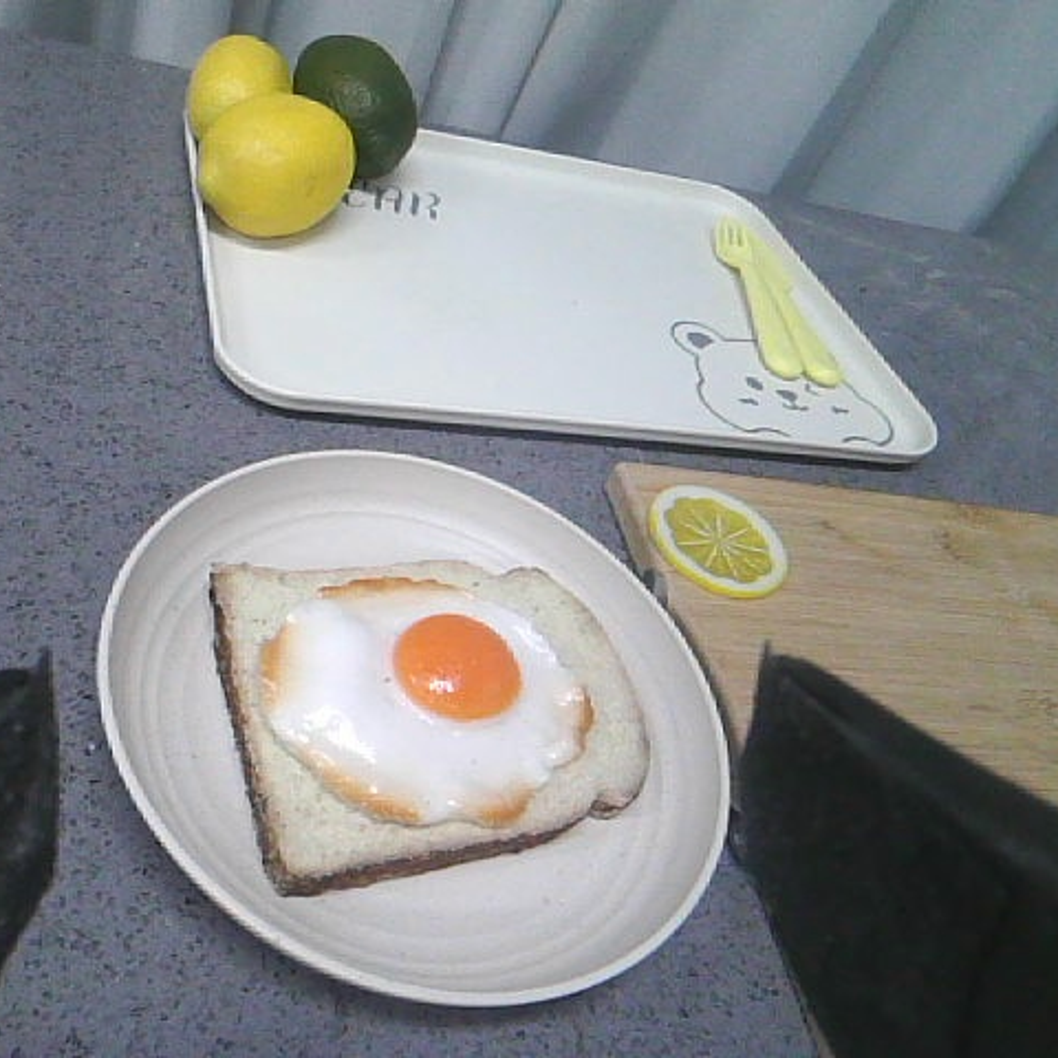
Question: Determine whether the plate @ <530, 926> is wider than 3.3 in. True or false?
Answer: true

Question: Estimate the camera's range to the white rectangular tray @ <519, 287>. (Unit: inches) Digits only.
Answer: 22.8

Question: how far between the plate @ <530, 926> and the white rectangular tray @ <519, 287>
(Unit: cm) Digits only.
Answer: 35.8

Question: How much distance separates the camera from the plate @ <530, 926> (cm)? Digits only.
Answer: 30.6

